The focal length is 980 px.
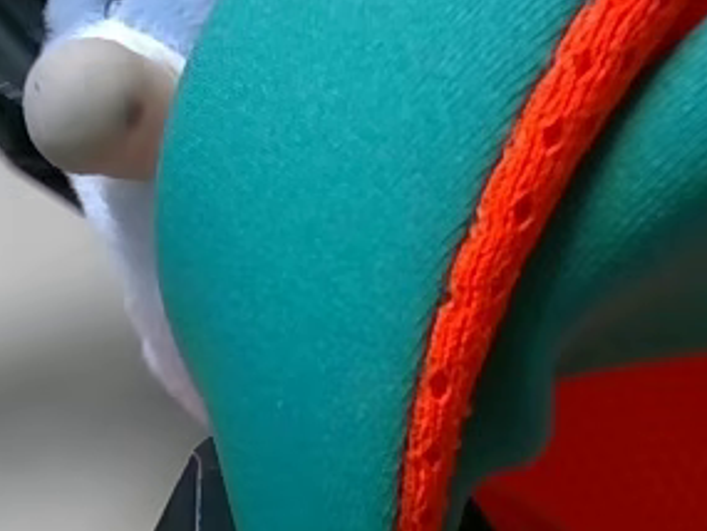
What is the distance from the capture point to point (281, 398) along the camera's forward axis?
0.078 meters

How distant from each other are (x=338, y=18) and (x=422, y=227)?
0.018 m

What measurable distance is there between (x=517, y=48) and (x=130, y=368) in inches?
12.98

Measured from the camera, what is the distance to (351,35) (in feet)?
0.251

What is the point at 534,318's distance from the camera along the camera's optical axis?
0.249ft

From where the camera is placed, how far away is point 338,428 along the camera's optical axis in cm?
7.5

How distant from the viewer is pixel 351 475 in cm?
7.4

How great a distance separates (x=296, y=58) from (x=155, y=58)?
63mm

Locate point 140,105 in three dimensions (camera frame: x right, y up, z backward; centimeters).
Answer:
(-2.9, 2.2, -13.4)

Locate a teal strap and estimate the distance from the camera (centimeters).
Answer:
(370, 301), 7.3 centimeters

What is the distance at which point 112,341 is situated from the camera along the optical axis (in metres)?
0.396

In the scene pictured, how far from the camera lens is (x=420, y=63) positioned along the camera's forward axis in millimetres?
73

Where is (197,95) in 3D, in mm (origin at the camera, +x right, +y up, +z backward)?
(-14, 15, -86)

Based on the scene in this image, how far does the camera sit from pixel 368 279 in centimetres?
7.4

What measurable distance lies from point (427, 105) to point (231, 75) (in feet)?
0.062
